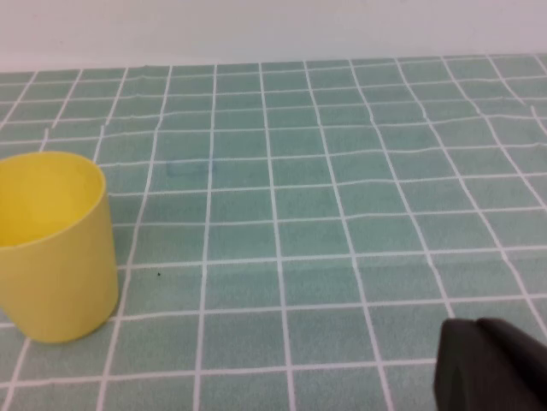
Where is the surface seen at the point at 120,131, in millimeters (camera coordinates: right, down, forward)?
(-132, -73, 466)

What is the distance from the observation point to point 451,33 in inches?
21.92

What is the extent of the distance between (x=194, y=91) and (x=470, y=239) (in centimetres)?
30.6

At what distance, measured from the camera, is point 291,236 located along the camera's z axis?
1.173 ft

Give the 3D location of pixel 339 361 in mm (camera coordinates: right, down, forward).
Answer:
(39, 81, 283)

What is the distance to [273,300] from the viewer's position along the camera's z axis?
0.315 metres

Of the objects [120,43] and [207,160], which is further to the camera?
[120,43]

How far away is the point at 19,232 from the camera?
0.304 m

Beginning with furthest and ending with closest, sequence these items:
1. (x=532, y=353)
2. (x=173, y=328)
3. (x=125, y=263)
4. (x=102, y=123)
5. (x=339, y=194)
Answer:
(x=102, y=123)
(x=339, y=194)
(x=125, y=263)
(x=173, y=328)
(x=532, y=353)

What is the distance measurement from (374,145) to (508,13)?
0.801 feet

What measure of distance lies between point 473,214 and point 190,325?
21.6 centimetres

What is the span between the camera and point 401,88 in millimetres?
516

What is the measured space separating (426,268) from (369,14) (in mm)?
321

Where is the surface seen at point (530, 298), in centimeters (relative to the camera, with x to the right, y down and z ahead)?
(15.9, 5.2, 31.6)

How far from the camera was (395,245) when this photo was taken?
0.350 m

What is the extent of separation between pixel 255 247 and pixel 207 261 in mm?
34

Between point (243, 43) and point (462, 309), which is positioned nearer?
point (462, 309)

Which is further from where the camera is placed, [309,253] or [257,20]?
[257,20]

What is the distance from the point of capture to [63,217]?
311 millimetres

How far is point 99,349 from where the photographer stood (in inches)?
11.41

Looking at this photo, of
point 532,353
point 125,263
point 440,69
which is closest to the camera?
point 532,353

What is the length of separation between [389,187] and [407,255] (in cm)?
7.2

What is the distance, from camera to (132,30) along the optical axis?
550 millimetres
